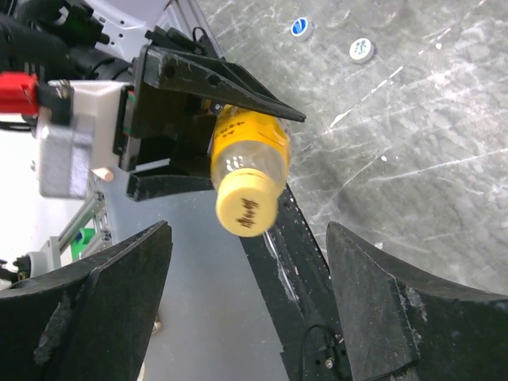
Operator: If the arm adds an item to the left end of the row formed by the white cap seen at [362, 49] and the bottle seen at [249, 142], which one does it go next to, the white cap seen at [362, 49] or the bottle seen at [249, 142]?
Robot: the bottle
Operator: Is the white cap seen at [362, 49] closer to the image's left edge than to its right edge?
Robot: no
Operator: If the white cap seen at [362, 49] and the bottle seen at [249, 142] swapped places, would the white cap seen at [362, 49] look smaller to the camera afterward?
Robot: no
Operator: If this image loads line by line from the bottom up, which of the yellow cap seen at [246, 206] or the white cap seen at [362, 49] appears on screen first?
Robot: the yellow cap
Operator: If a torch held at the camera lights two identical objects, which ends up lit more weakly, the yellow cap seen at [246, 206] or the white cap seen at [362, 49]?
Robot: the white cap
